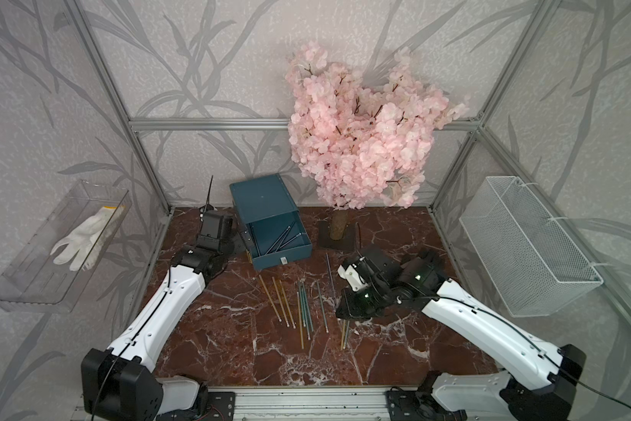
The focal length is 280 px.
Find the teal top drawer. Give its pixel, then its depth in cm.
(282, 239), 91.3 cm
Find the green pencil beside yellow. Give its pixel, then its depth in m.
(346, 341), 0.863 m
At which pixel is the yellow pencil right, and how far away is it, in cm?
(345, 323), 89.9 cm
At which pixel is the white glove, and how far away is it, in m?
(85, 244), 0.685 m
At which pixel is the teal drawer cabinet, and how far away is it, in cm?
(276, 230), 93.2 cm
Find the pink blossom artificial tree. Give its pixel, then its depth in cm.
(358, 145), 63.5 cm
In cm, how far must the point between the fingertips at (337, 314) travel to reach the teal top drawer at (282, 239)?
30.7
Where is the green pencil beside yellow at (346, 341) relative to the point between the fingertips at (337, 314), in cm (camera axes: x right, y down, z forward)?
5.3, 12.8, 15.4
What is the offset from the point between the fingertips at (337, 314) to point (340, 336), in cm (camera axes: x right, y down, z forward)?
3.8, 11.7, 16.3
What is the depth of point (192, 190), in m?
1.209
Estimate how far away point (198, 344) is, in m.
0.860
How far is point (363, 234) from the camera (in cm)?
113.6
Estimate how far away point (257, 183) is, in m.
1.000
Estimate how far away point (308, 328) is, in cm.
88.6
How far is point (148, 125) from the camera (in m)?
0.950
